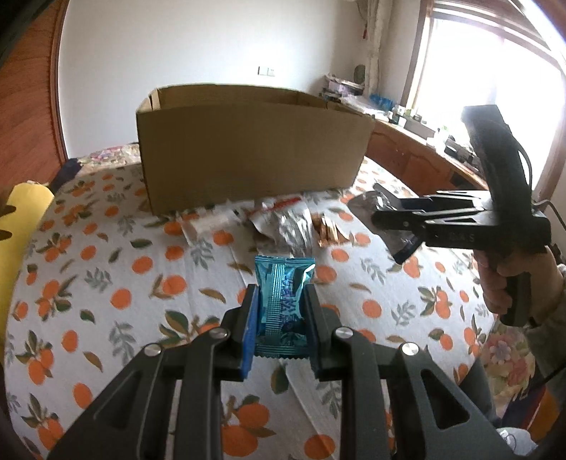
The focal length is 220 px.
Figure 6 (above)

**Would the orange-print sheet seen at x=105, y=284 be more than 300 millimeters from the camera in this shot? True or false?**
false

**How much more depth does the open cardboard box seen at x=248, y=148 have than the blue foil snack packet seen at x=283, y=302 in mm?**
106

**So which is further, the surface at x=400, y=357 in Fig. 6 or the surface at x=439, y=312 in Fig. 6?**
surface at x=439, y=312 in Fig. 6

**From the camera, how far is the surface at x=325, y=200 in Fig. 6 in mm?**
296

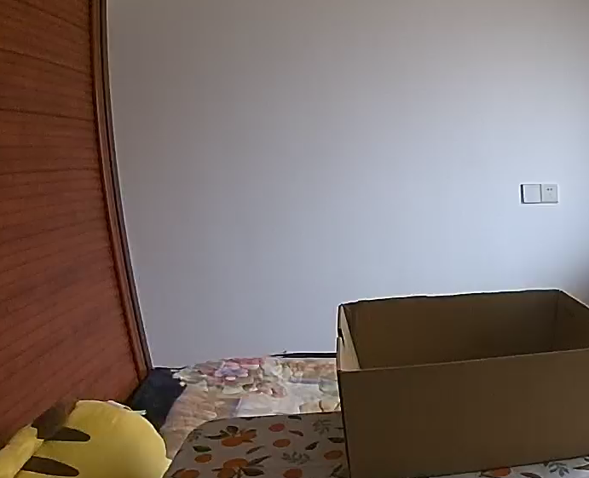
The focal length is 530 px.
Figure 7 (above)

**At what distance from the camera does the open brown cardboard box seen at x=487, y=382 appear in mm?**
416

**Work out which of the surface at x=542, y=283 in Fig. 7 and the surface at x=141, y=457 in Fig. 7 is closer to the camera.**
surface at x=141, y=457 in Fig. 7

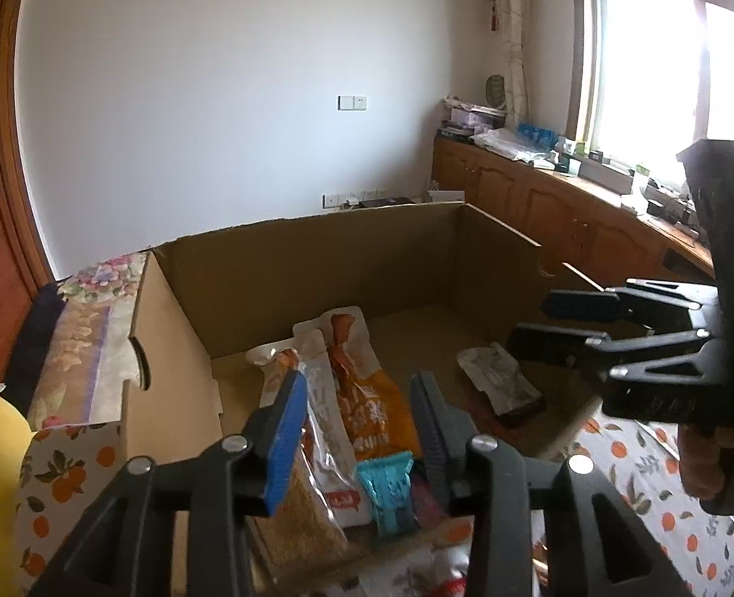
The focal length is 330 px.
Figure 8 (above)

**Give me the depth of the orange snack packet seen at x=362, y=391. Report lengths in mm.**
239

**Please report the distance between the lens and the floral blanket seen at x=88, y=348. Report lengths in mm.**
520

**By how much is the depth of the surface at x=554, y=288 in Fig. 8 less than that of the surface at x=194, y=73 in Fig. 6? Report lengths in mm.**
1092

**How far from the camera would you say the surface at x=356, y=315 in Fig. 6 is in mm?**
167

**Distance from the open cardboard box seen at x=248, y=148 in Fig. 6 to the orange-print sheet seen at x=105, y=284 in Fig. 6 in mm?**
192

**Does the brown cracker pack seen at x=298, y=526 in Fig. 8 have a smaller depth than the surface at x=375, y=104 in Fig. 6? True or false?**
true

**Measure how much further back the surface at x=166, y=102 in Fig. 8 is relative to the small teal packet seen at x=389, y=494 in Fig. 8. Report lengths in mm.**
999

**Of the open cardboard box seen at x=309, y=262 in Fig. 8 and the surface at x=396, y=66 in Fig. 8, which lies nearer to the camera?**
open cardboard box seen at x=309, y=262 in Fig. 8

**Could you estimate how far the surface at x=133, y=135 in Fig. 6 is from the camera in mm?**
1436

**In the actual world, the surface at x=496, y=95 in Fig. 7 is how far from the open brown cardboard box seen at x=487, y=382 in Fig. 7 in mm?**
1895

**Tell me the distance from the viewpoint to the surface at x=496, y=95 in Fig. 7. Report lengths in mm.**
2030

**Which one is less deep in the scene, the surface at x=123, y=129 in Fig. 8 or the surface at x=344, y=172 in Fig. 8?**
surface at x=123, y=129 in Fig. 8

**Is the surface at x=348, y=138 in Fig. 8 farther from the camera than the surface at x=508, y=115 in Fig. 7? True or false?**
false

